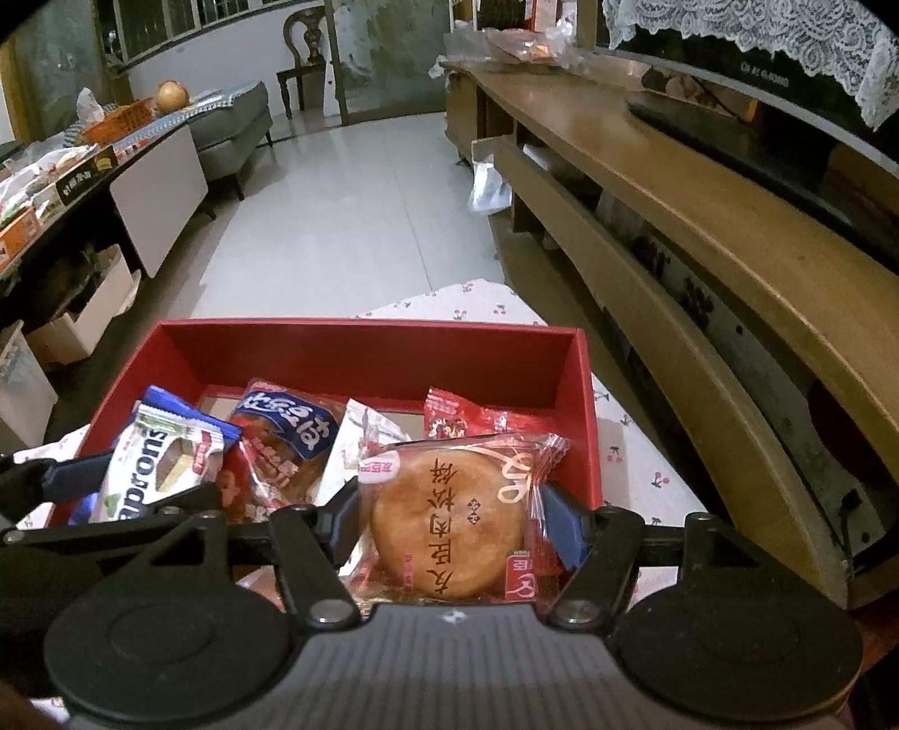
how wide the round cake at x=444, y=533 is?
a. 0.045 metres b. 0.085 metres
a
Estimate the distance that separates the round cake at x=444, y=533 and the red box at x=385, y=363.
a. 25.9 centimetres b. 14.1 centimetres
b
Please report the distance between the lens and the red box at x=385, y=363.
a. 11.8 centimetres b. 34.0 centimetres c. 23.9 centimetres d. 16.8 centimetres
c
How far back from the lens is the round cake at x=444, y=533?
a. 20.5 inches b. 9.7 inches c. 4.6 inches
c
